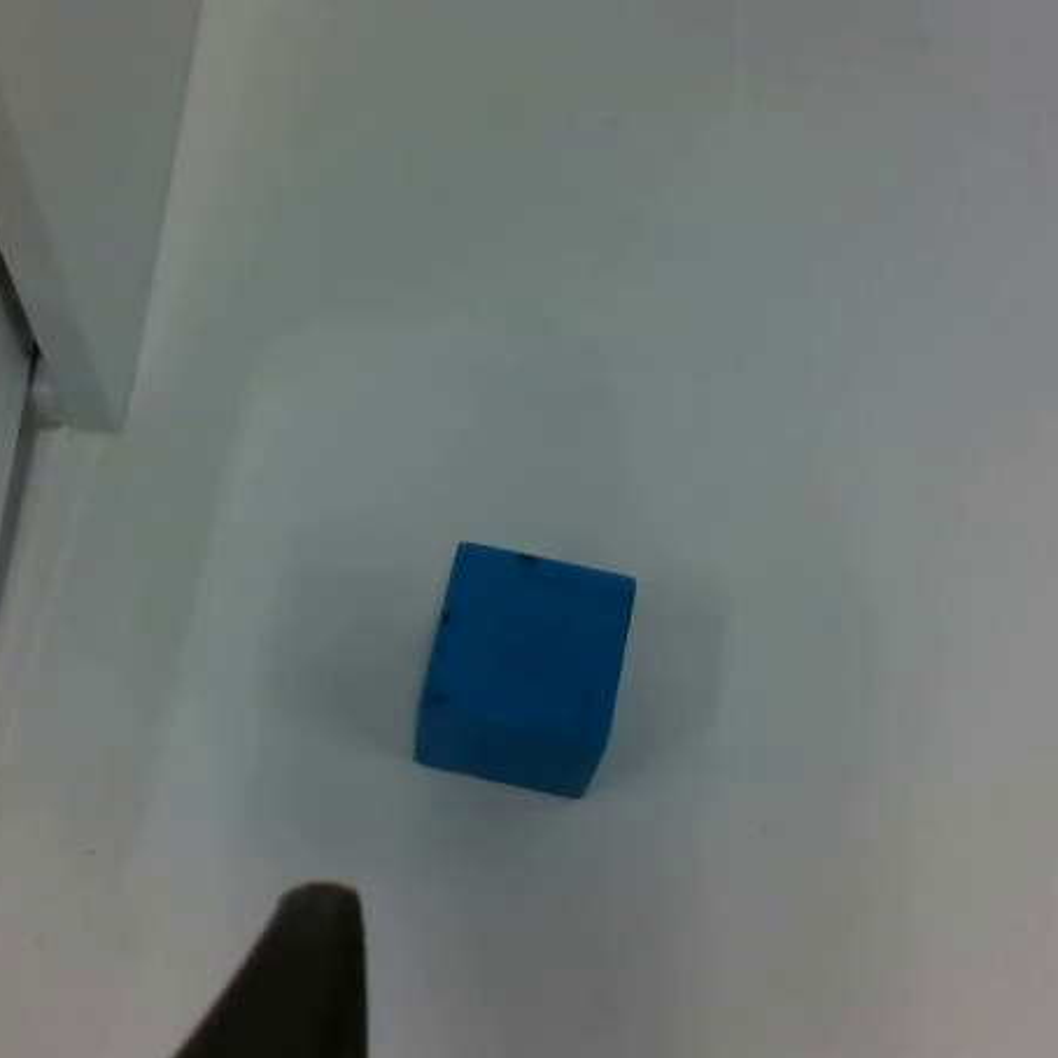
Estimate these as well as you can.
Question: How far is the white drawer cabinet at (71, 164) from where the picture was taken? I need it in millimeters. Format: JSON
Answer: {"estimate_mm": 385}

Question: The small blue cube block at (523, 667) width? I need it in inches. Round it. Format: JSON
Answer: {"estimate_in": 2}

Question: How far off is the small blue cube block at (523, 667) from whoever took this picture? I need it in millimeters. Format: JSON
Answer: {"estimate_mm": 372}

